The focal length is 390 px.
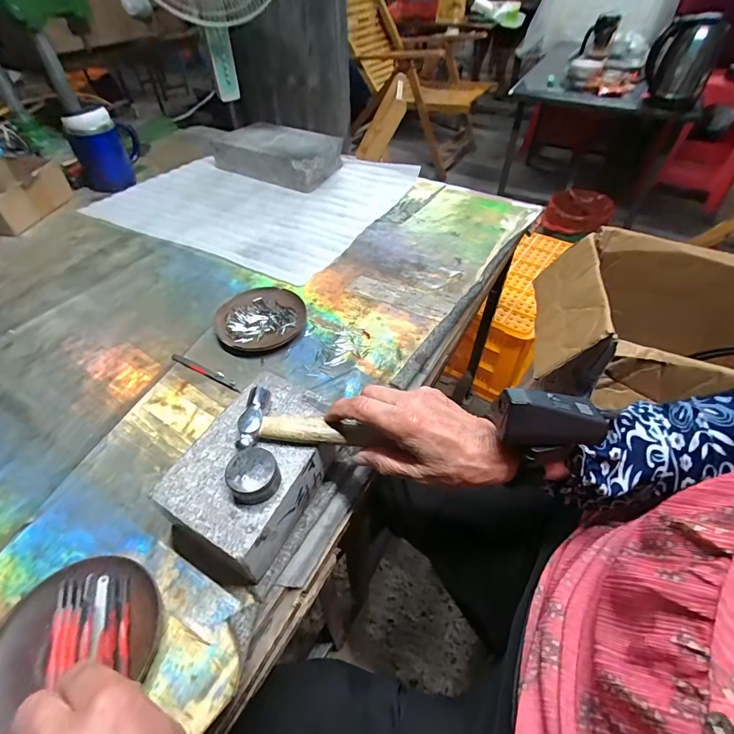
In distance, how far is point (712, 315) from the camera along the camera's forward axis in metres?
0.569

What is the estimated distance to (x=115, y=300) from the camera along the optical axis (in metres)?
0.554

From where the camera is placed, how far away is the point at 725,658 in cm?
16.1

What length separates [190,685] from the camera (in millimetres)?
273

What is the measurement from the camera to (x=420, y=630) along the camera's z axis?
75.4 centimetres

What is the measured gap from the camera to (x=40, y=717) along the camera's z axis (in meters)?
0.196

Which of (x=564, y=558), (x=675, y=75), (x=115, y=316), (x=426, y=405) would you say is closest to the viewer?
(x=426, y=405)

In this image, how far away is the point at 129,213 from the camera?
72.0cm

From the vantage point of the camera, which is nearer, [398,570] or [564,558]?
[564,558]

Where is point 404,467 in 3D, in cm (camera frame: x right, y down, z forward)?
(2.8, 7.5, 29.3)

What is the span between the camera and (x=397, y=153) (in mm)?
2385

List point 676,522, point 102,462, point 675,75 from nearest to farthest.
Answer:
point 676,522 → point 102,462 → point 675,75

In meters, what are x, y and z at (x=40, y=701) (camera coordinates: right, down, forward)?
(-0.169, 0.173, 0.203)

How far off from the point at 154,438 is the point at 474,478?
316 millimetres

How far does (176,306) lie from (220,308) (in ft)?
0.254

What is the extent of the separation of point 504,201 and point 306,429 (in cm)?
62.3

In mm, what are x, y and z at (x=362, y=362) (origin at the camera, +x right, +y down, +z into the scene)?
(-5, -5, 472)

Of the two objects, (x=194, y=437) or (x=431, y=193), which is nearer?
(x=194, y=437)

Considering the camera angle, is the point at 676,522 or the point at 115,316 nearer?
the point at 676,522

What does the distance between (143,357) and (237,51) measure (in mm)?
1405

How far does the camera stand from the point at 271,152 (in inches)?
29.83

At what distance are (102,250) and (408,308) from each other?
1.682 ft

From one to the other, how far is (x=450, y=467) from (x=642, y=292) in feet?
1.608
